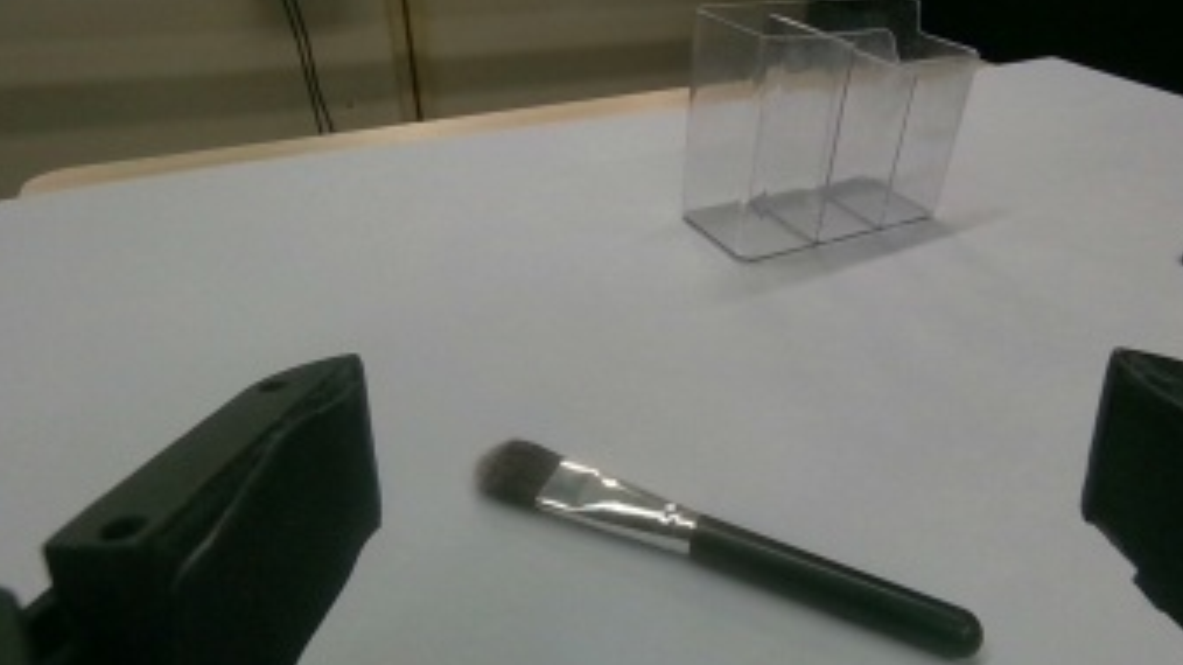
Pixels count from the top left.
> is the organizer over 300 mm wide
Yes or no?
No
> Between the organizer and the makeup brush, which is nearer the lens?
makeup brush
